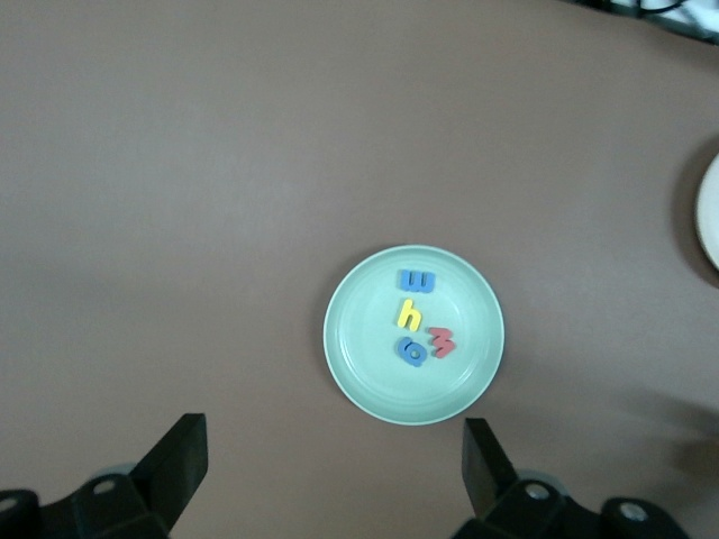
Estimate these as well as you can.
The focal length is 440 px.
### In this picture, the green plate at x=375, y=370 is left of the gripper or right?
right

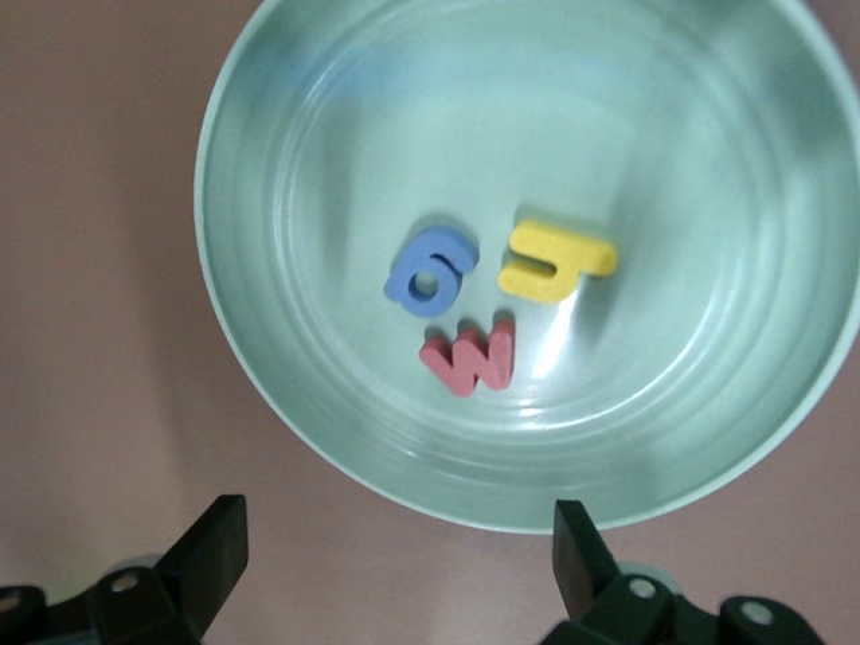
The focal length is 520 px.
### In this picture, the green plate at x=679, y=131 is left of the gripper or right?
right

